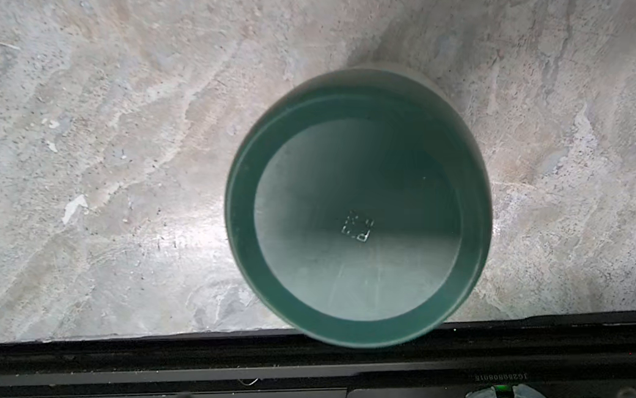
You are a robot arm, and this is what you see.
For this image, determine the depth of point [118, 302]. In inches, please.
Estimated at 11.7 inches.
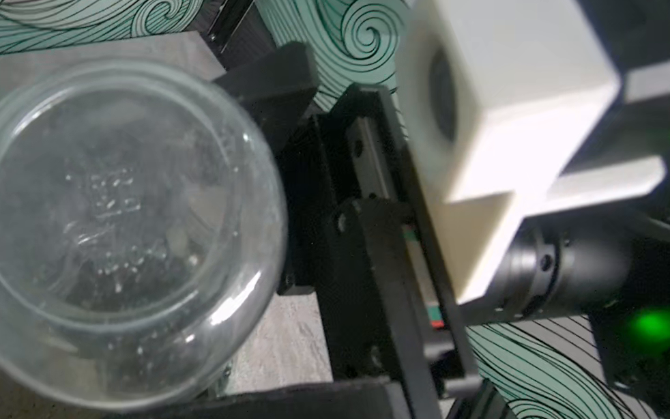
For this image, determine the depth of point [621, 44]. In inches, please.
Estimated at 3.2 inches.
